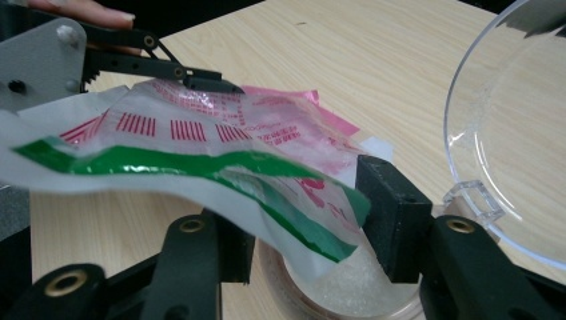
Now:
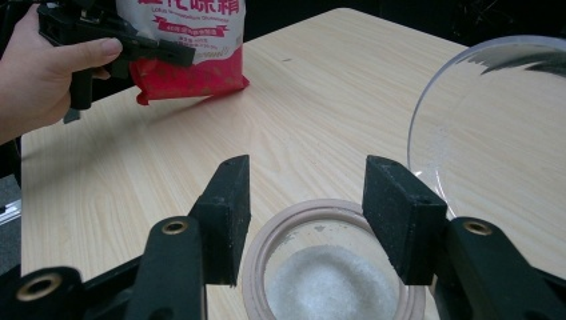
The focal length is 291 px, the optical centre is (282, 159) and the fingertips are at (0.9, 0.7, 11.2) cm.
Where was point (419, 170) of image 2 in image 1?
[457, 133]
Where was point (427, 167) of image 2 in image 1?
[466, 131]
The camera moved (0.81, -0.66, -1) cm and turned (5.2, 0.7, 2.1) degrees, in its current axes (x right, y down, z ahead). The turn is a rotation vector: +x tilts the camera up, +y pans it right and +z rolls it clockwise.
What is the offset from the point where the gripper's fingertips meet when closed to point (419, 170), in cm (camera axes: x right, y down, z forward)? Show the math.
Match in image 1: (457, 133)
Lens distortion: small
Without the rotation = (457, 133) rotated by (-5.2, -0.7, -2.1) degrees = (451, 153)
Disparity in x = 451 - 419 = 32 px
Pixels from centre = 451 - 282 = 169 px
Depth = (focal length * move right - pixels from centre * move ahead) / disparity = (291 * 0.81 - 169 * (-1)) / 32 = (235.71 - (-169)) / 32 = 404.71 / 32 = 12.6 cm
Right of the camera = (x - centre x) * depth / focal length = (419 - 282) * 12.6 / 291 = 5.9 cm
Down from the camera = (y - centre y) * depth / focal length = (170 - 159) * 12.6 / 291 = 0.5 cm
From the fingertips = (right, down, depth) - fingertips = (5.9, 0.5, 12.6) - (0.9, 0.7, 11.2) = (5.0, -0.2, 1.4) cm
Would the fingertips close on that exact spot? no
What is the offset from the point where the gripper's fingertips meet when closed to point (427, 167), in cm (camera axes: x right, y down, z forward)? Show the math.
Match in image 1: (466, 131)
Lens distortion: small
Without the rotation = (466, 131) rotated by (-5.2, -0.7, -2.1) degrees = (459, 151)
Disparity in x = 459 - 427 = 32 px
Pixels from centre = 459 - 282 = 177 px
Depth = (focal length * move right - pixels from centre * move ahead) / disparity = (291 * 0.81 - 177 * (-1)) / 32 = (235.71 - (-177)) / 32 = 412.71 / 32 = 12.9 cm
Right of the camera = (x - centre x) * depth / focal length = (427 - 282) * 12.9 / 291 = 6.4 cm
Down from the camera = (y - centre y) * depth / focal length = (167 - 159) * 12.9 / 291 = 0.4 cm
From the fingertips = (right, down, depth) - fingertips = (6.4, 0.4, 12.9) - (0.9, 0.7, 11.2) = (5.5, -0.3, 1.7) cm
Would the fingertips close on that exact spot? no
